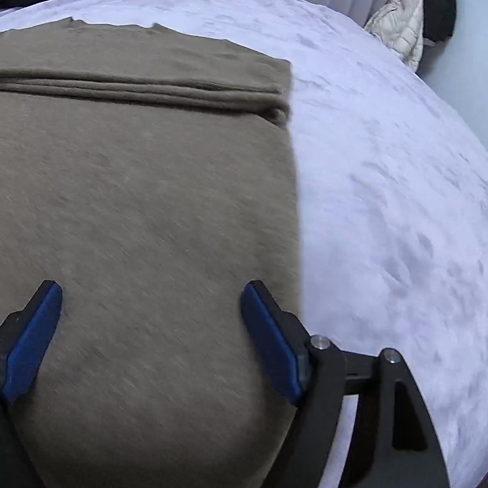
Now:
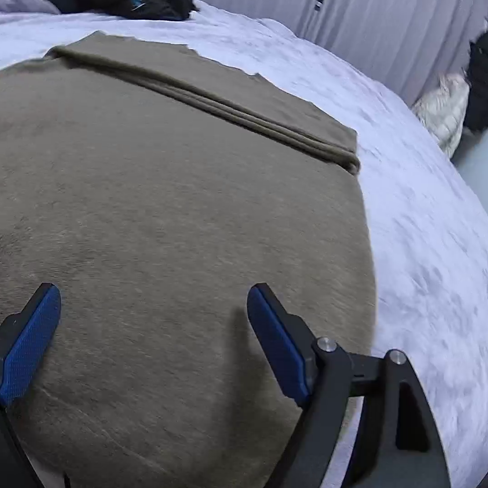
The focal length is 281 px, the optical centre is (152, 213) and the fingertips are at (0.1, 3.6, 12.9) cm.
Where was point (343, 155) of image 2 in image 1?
[259, 101]
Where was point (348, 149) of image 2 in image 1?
[269, 91]
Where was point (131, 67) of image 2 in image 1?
out of view
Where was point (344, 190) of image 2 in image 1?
[268, 147]
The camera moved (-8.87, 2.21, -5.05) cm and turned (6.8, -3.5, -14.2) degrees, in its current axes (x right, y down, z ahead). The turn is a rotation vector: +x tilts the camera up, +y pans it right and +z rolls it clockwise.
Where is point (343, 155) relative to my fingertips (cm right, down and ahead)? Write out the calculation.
Match in image 1: (259, 101)
Lens distortion: too large to triangulate
Estimated depth ≈ 23.3 cm
Right of the camera ≈ 19.5 cm
Down from the camera ≈ -5.9 cm
From the fingertips = (right, down, depth) − fingertips = (19.5, -5.9, 23.3) − (0.1, 3.6, 12.9) = (19.4, -9.5, 10.4) cm
Between the fingers? no
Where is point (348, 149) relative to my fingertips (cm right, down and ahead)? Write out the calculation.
Match in image 1: (269, 91)
Lens distortion: too large to triangulate
Estimated depth ≈ 24.3 cm
Right of the camera ≈ 21.2 cm
Down from the camera ≈ -6.9 cm
From the fingertips = (right, down, depth) − fingertips = (21.2, -6.9, 24.3) − (0.1, 3.6, 12.9) = (21.1, -10.5, 11.4) cm
Between the fingers? no
